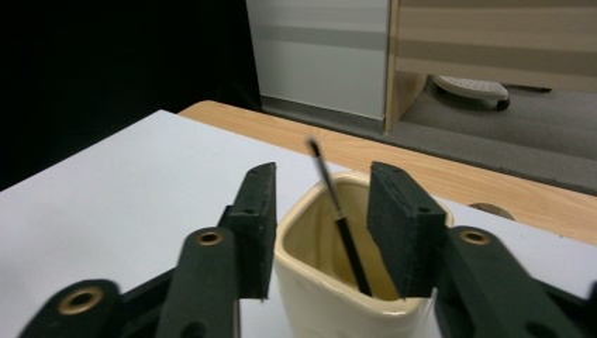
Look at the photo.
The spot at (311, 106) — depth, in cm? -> approximately 171.4 cm
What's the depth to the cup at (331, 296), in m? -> approximately 0.133 m
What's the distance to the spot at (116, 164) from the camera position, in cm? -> approximately 43.9 cm
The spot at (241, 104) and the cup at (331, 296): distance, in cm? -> approximately 155.7 cm
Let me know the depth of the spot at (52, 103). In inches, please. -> approximately 39.0 in
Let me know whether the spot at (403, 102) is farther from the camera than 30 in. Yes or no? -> yes
